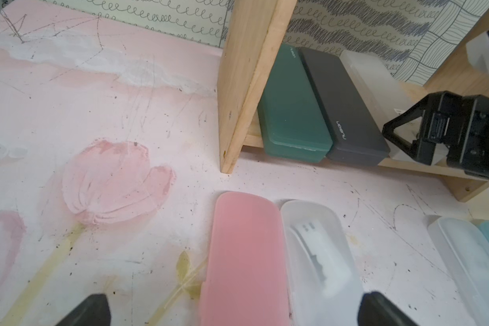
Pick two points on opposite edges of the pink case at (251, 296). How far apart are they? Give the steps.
Real size ≈ 7.9 cm
Endpoints: (201, 296), (287, 296)
Apparent size = 287 - 201 = 86 px
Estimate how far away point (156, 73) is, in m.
0.426
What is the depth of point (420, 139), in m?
0.268
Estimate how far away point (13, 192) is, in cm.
25.1
